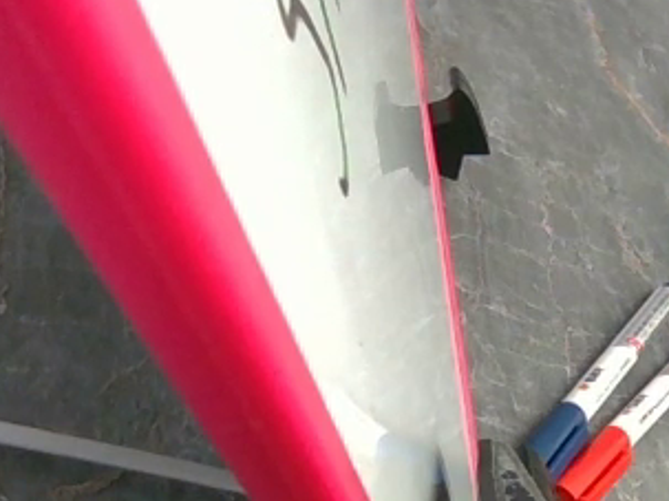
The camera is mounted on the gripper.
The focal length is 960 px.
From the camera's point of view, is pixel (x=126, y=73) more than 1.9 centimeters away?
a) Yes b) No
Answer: a
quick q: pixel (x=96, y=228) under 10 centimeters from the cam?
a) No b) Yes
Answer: b
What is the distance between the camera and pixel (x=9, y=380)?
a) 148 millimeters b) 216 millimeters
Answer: b
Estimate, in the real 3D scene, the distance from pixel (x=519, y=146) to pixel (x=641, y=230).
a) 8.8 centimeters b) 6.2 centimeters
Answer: b
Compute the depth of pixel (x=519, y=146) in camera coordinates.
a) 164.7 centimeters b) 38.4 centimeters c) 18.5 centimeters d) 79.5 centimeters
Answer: b
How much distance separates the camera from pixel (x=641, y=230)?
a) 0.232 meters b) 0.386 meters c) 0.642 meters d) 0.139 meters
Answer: b
